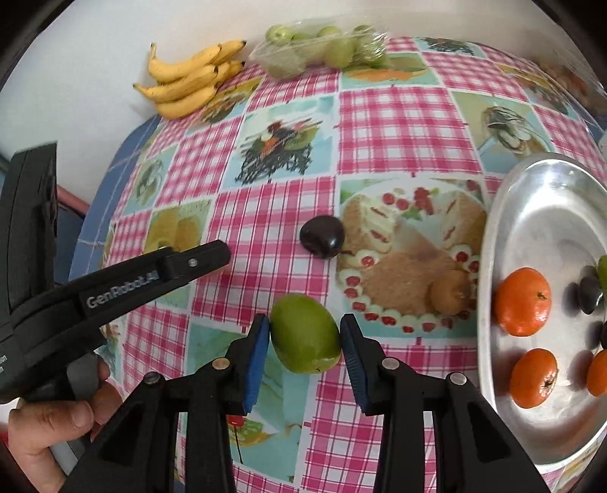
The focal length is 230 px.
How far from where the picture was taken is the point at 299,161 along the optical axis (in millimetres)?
198

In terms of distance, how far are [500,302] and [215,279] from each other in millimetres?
212

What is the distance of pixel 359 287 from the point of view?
14.9cm

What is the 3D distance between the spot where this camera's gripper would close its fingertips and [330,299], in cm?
3.2

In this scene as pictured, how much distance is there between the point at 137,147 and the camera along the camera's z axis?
40.5 cm

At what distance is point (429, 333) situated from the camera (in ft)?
0.41

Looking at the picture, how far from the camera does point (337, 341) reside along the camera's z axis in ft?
0.38

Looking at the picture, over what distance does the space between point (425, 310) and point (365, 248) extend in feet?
0.19

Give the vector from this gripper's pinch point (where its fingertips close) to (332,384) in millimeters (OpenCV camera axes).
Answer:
(19, 43, 6)

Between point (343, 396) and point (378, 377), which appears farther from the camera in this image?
point (343, 396)

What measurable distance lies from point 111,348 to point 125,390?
0.224 ft

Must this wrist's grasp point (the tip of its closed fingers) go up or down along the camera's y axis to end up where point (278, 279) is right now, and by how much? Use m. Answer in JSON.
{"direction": "up", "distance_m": 0.023}

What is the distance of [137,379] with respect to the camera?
195 millimetres

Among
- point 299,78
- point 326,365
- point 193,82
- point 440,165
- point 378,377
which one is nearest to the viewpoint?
point 378,377

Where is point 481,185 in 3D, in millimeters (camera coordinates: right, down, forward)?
(138, -58, 133)

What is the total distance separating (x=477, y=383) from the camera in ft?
0.33

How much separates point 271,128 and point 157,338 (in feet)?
0.84

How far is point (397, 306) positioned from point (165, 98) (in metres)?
0.50

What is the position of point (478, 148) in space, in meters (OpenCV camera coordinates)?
(0.153, -0.097, 0.141)

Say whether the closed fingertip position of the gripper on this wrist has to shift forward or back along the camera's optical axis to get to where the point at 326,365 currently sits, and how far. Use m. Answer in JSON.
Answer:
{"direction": "back", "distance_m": 0.018}

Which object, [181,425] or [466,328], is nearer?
[466,328]

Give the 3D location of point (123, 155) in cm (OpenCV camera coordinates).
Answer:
(-48.5, -28.6, 44.4)

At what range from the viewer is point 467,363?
108mm

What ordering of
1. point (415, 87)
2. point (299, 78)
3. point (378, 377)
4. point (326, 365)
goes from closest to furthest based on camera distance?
point (378, 377) < point (326, 365) < point (415, 87) < point (299, 78)

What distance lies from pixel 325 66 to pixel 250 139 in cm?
15.1

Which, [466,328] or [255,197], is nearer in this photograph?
[466,328]

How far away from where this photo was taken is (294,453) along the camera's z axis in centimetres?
12.4
